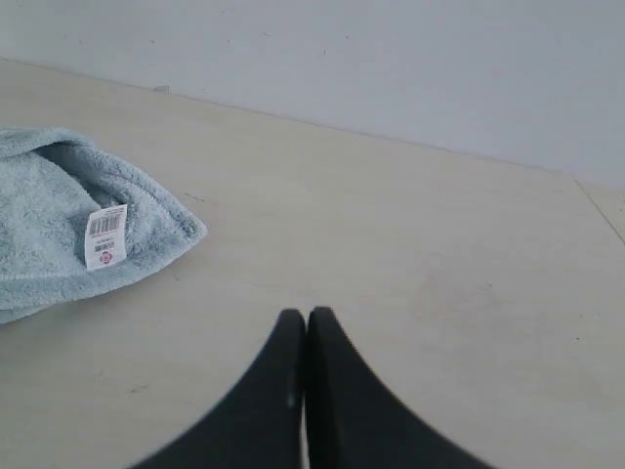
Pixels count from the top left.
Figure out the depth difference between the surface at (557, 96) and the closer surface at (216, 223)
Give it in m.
0.184 m

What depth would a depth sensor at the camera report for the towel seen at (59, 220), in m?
0.398 m

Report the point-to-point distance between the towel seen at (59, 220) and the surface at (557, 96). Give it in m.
0.598 m

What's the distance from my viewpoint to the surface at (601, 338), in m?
0.415 m

